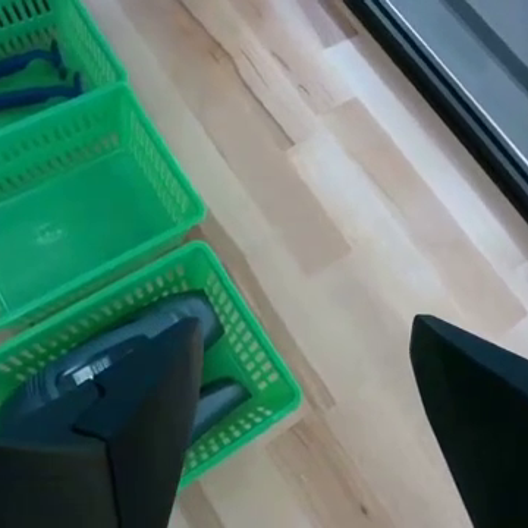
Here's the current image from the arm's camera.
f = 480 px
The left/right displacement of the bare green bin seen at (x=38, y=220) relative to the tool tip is 17 cm left.
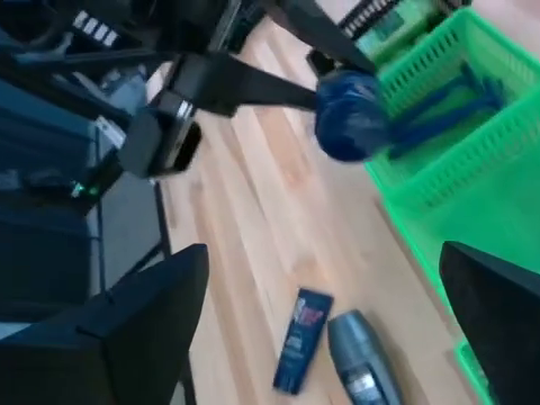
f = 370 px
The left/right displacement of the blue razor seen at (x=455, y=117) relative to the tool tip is 13 cm right.
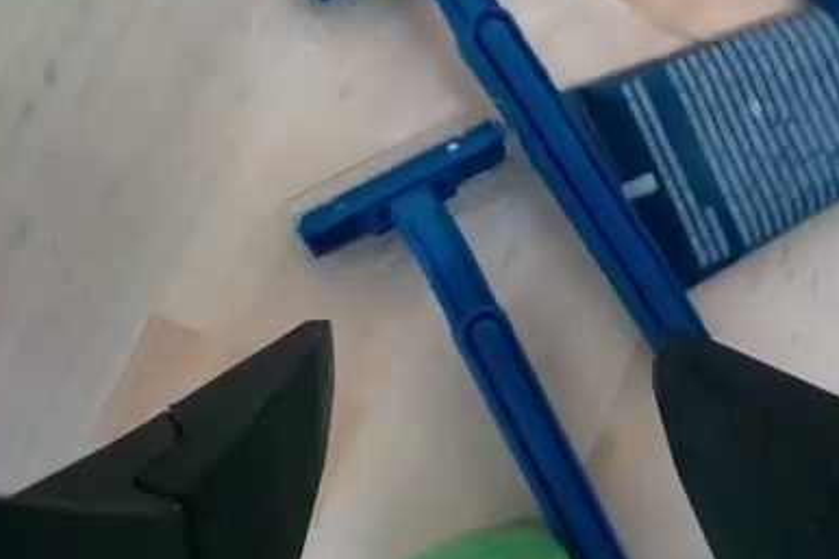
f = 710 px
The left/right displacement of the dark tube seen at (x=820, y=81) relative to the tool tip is 6 cm right.
